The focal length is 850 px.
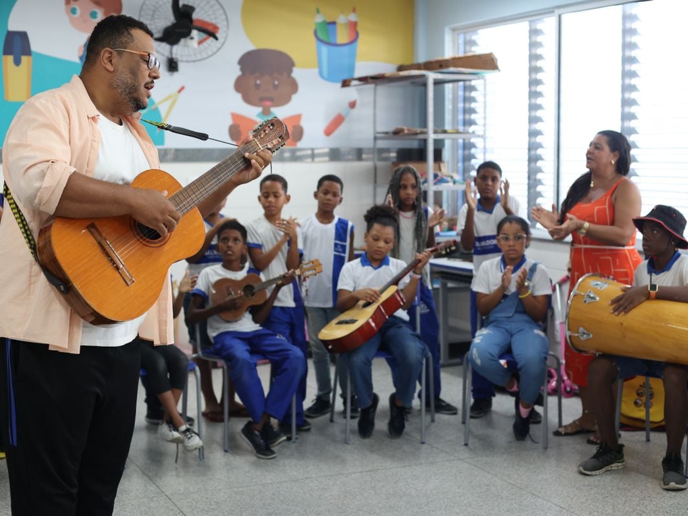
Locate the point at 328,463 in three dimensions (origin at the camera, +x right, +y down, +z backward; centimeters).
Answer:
(-7, 93, -385)

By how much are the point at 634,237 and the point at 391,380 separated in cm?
183

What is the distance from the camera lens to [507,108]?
6.01 metres

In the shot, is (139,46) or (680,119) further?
(680,119)

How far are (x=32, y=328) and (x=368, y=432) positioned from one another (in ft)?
8.60

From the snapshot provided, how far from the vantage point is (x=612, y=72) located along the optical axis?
5112 mm

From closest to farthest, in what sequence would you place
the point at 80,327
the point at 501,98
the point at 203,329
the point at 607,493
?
the point at 80,327
the point at 607,493
the point at 203,329
the point at 501,98

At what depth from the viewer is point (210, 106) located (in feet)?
18.8

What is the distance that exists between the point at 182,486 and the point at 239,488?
240mm

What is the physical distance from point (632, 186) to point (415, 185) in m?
1.19

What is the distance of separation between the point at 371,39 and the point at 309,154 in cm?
106

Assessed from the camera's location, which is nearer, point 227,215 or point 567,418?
point 567,418

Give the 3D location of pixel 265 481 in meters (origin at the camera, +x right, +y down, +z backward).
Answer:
(-0.34, 0.95, -3.62)

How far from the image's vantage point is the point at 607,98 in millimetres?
5155

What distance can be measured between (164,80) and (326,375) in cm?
230

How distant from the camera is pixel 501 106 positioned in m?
6.06

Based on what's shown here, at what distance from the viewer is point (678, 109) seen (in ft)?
15.4

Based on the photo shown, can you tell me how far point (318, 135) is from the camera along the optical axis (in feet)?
20.4

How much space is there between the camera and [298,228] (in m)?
4.57

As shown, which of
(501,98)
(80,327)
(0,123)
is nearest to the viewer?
(80,327)

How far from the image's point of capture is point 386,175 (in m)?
6.47

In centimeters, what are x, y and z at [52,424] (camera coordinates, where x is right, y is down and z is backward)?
(-64, 37, -187)

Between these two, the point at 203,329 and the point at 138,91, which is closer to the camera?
the point at 138,91
